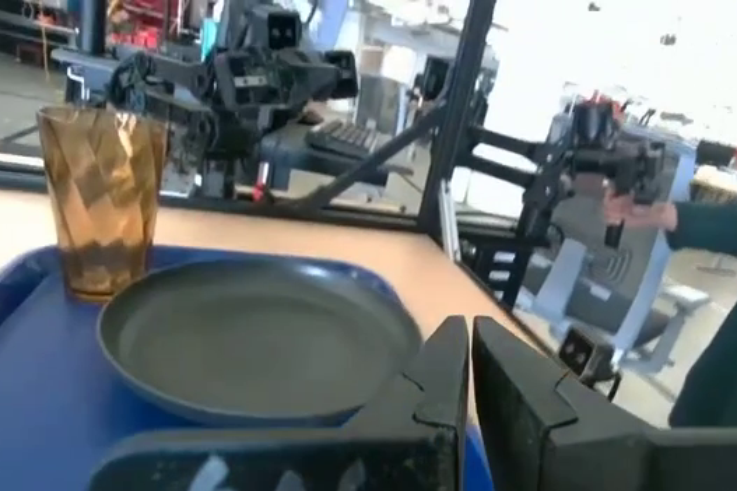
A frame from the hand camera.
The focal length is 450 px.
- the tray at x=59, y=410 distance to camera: 29 centimeters
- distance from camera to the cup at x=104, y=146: 36 centimeters
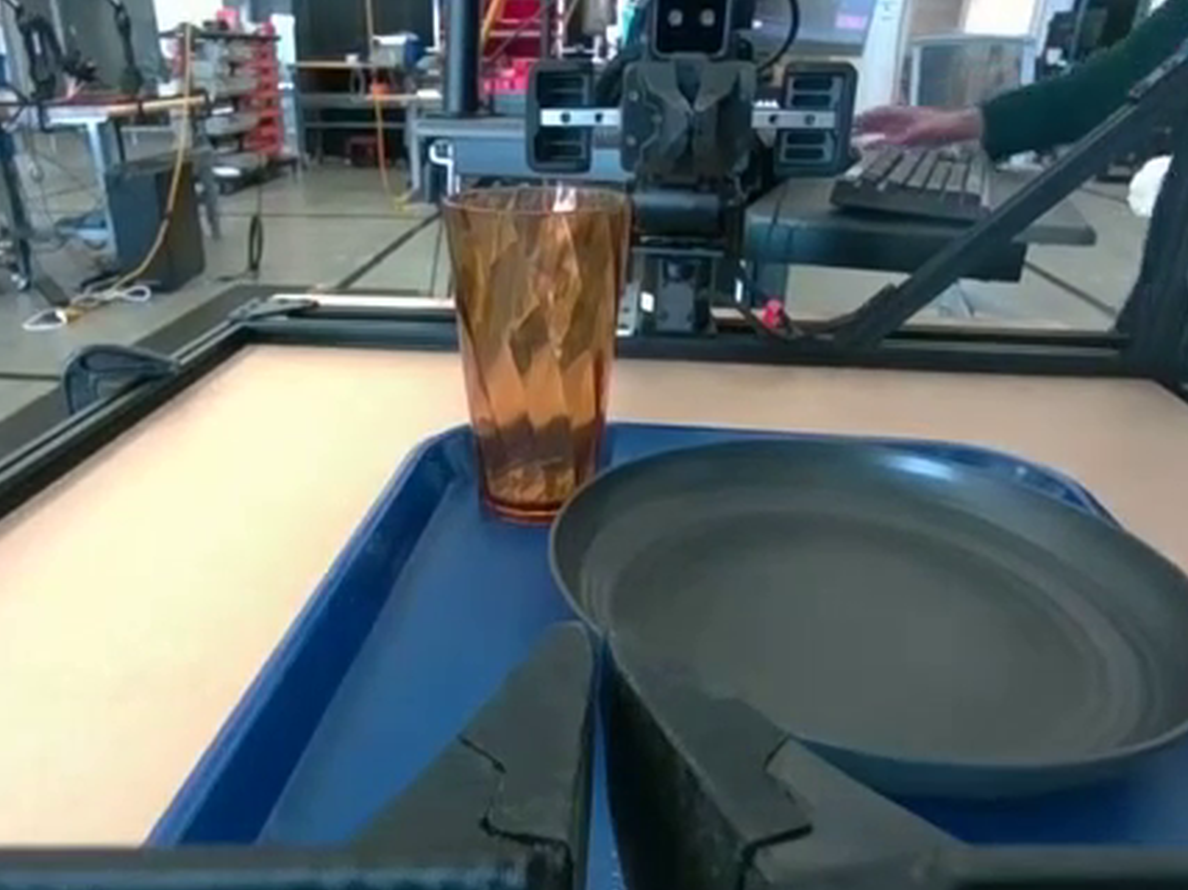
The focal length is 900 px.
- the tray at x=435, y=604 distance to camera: 41 centimeters
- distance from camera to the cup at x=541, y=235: 41 centimeters
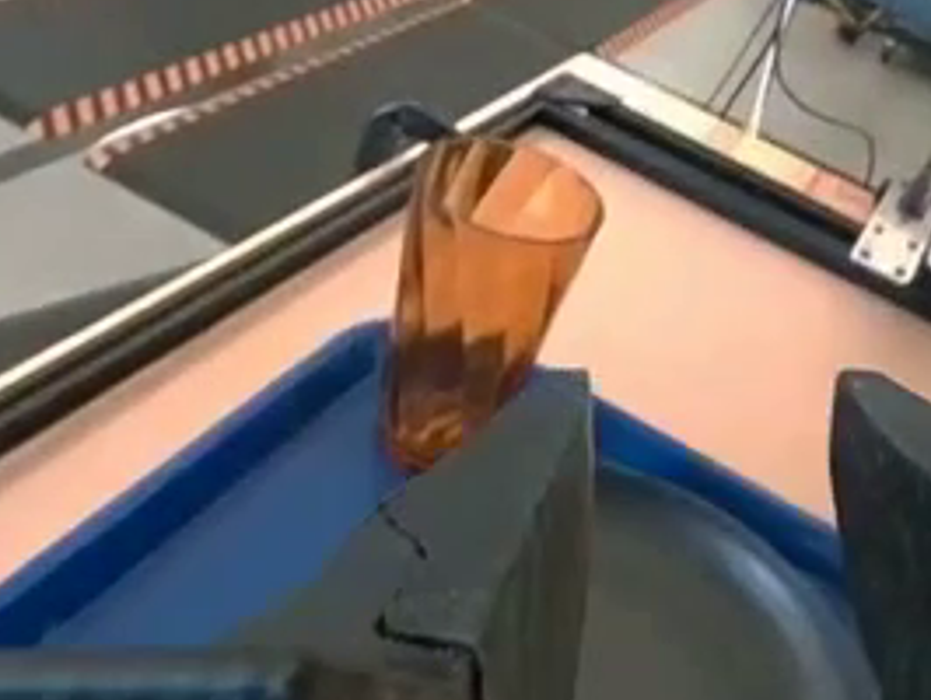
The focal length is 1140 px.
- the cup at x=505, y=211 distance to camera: 56 centimeters
